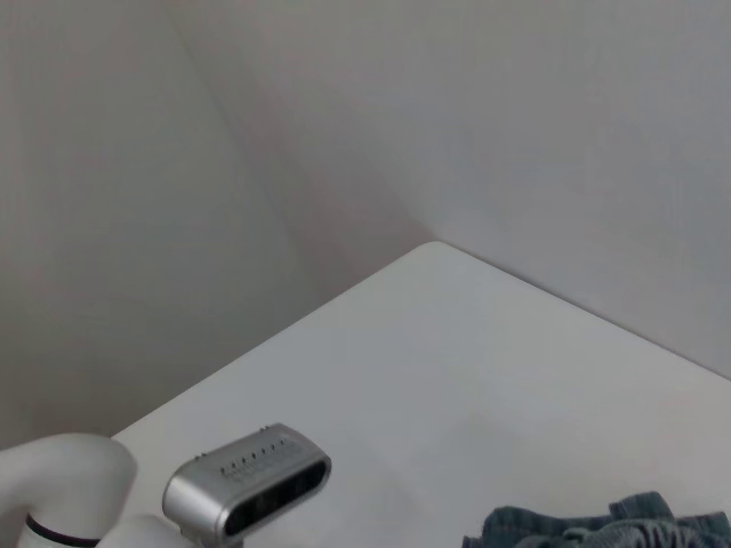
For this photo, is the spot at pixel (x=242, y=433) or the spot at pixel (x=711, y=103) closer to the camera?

The spot at pixel (x=711, y=103).

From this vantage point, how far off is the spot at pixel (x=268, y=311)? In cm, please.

166.9 centimeters.

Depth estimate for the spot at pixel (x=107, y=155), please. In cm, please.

135.8 centimeters.

